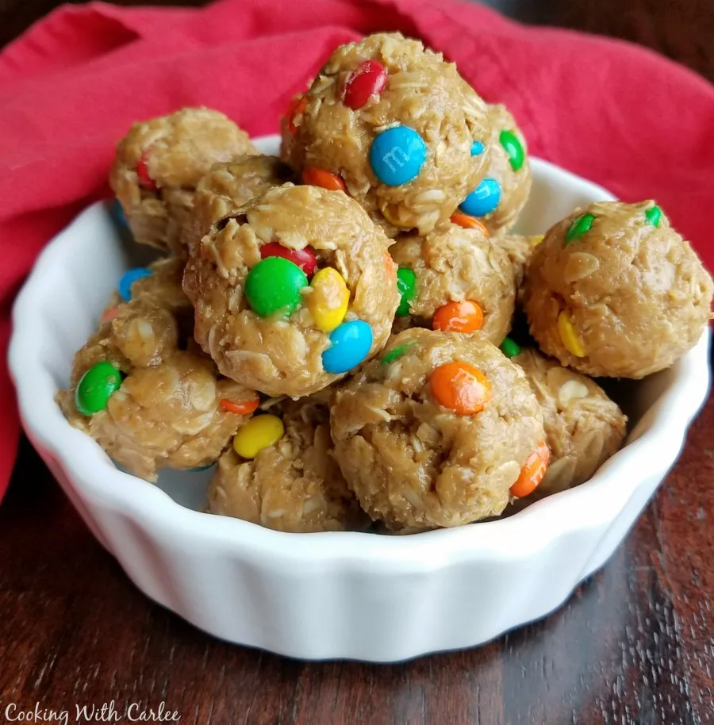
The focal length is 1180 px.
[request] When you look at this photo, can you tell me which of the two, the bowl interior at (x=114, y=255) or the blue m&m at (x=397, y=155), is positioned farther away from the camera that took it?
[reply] The bowl interior is more distant.
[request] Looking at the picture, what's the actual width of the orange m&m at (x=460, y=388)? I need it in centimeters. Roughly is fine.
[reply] Maybe 1 cm.
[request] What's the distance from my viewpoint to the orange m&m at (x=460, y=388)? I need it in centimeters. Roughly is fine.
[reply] Approximately 19 cm.
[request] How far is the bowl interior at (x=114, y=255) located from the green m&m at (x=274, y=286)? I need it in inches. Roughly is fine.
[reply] The distance is about 3 in.
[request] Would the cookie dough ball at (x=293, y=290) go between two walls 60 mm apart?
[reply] yep
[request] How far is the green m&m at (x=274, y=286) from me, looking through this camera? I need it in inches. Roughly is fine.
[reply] It's about 7 in away.
